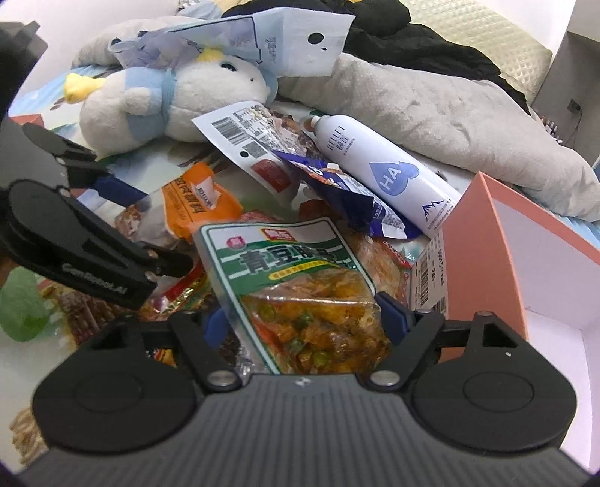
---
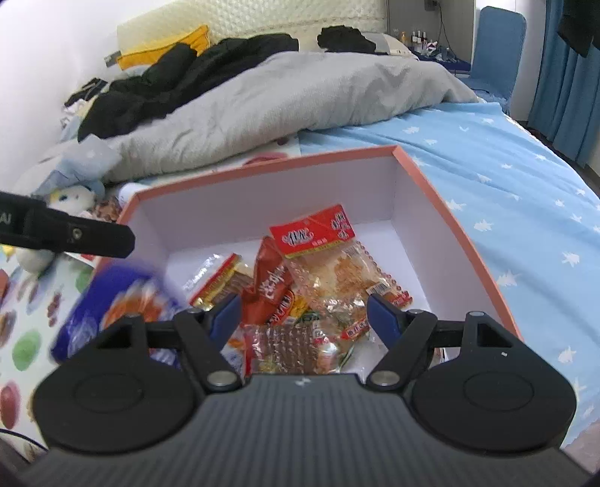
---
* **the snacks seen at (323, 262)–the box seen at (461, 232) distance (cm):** 16.3
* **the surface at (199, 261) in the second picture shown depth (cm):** 37.0
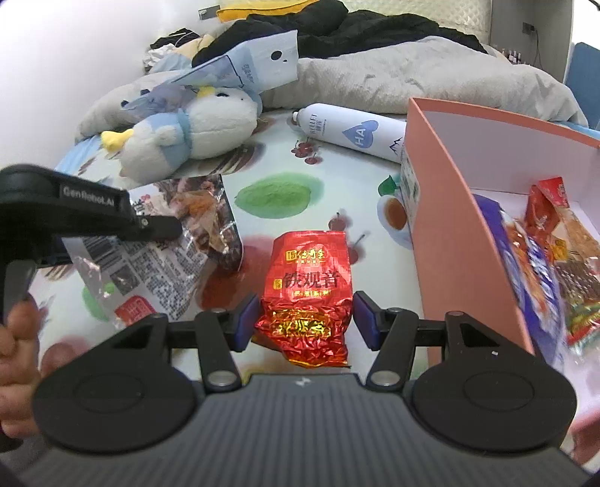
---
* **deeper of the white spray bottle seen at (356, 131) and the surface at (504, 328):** white spray bottle seen at (356, 131)
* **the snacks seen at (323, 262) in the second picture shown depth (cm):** 31.8
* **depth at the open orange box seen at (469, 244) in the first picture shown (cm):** 15.9
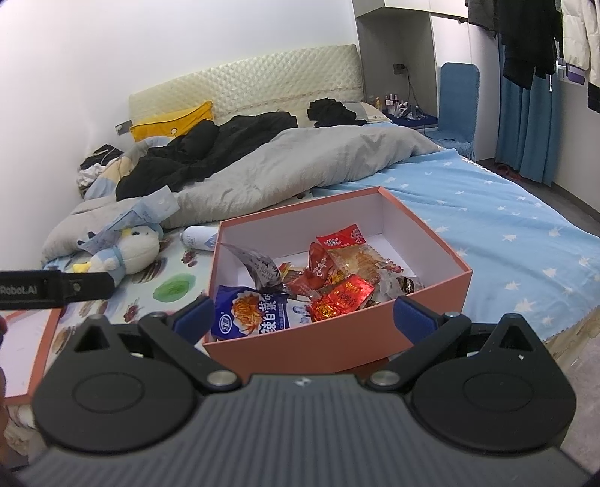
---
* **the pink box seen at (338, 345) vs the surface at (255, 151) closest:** pink box seen at (338, 345)
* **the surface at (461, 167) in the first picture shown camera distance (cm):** 38.8
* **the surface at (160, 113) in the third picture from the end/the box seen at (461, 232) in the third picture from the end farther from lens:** surface at (160, 113) in the third picture from the end
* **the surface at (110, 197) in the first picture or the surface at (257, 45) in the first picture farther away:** surface at (257, 45) in the first picture
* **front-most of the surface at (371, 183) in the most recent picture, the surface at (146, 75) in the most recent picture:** surface at (371, 183) in the most recent picture
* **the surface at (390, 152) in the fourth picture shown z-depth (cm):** 88.5
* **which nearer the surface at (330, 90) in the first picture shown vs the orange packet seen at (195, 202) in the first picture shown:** orange packet seen at (195, 202) in the first picture shown
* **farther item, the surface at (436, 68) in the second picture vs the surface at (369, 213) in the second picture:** surface at (436, 68) in the second picture
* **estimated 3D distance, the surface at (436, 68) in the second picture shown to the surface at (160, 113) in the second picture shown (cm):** 73.5
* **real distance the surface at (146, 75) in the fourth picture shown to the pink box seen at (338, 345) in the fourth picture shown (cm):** 231.3
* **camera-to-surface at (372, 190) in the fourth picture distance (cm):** 56.0
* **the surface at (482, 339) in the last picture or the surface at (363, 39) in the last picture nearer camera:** surface at (482, 339) in the last picture
